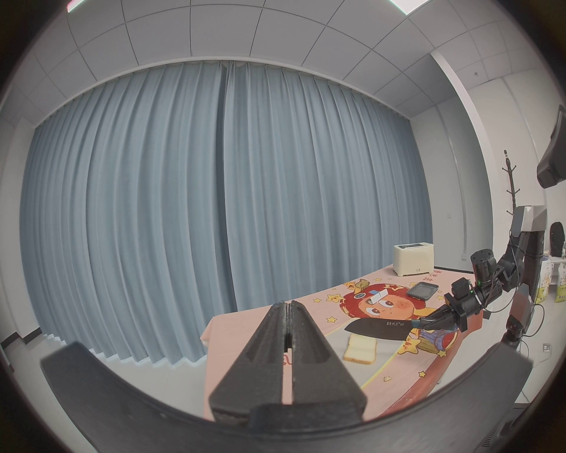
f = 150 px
nearest to cam (the spot at (177, 191)|the spot at (285, 137)) ... the spot at (177, 191)
distance camera to the spot at (325, 262) ... 1.3 m
the spot at (207, 289) vs the spot at (319, 312) depth delta ... 0.4 m
the spot at (345, 170)–the spot at (177, 191) distance ... 1.5 m
depth to the spot at (345, 170) ... 1.4 m
distance camera to the spot at (295, 114) ... 1.3 m
straight-line distance the spot at (207, 289) to the spot at (319, 312) ... 0.8 m
